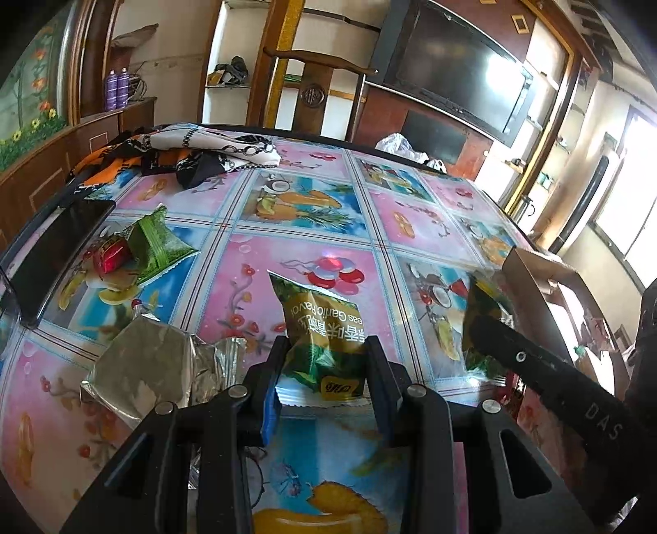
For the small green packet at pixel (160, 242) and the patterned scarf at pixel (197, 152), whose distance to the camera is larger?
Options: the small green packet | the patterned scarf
the patterned scarf
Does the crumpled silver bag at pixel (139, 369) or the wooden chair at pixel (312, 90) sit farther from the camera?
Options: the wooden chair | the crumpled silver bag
the wooden chair
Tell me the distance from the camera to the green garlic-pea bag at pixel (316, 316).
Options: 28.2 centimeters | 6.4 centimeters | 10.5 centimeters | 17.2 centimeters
10.5 centimeters
